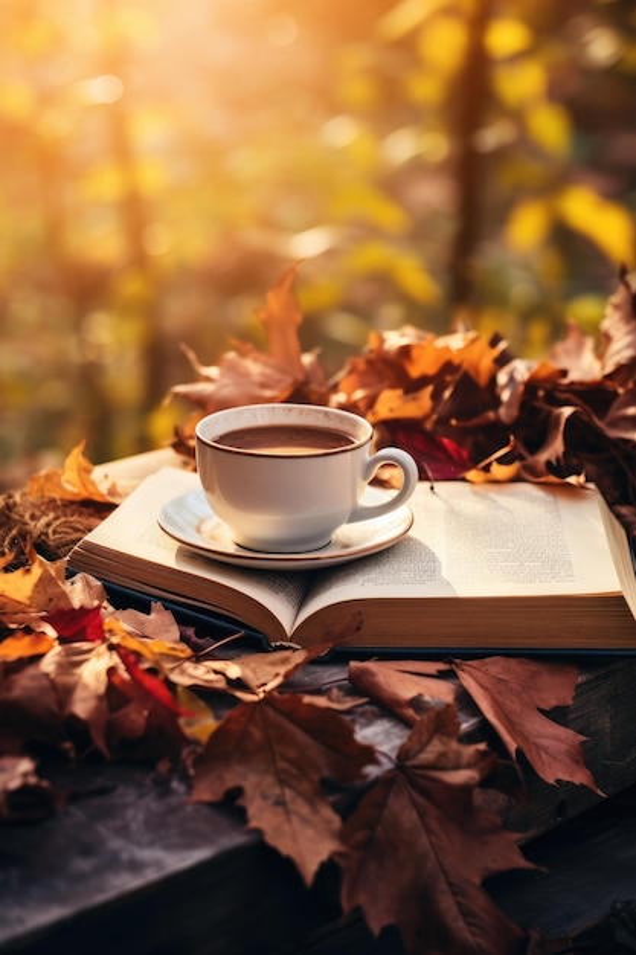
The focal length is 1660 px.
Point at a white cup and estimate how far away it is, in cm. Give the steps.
Location: (292, 475)
Opposite edges: (197, 469), (417, 481)
Size in the image = √((417 − 197)² + (481 − 469)²) = 220 px
Real size ≈ 12.0 cm
Distance from the camera = focal length × real size / size in the image = 1660 × 12.0 / 220 = 90.5 cm
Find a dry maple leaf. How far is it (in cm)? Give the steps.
Location: (284, 772)
Opposite edges: (238, 705), (334, 850)
Size in the image = √((334 − 238)² + (850 − 705)²) = 174 px
Real size ≈ 8.0 cm
Distance from the camera = focal length × real size / size in the image = 1660 × 8.0 / 174 = 76.3 cm
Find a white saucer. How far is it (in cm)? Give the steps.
Location: (224, 549)
Opposite edges: (160, 525), (395, 540)
Size in the image = √((395 − 160)² + (540 − 525)²) = 235 px
Real size ≈ 13.2 cm
Distance from the camera = focal length × real size / size in the image = 1660 × 13.2 / 235 = 93.2 cm
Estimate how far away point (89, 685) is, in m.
0.781
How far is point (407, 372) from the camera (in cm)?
115.5
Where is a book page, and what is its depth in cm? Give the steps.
Location: (484, 546)
Opposite edges: (316, 580), (603, 528)
Size in the image = √((603 − 316)² + (580 − 528)²) = 292 px
Real size ≈ 16.2 cm
Distance from the camera = focal length × real size / size in the image = 1660 × 16.2 / 292 = 92.1 cm
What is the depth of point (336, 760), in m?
0.773
